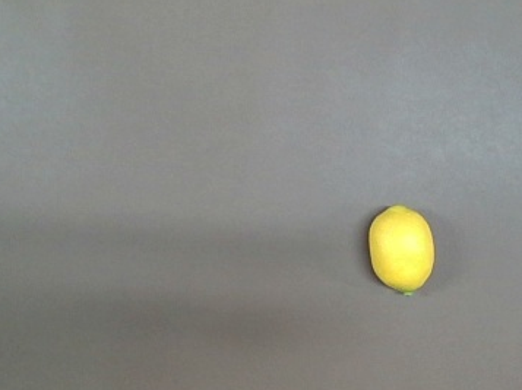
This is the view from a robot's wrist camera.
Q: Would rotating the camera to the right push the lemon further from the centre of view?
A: no
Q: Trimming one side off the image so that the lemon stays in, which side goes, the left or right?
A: left
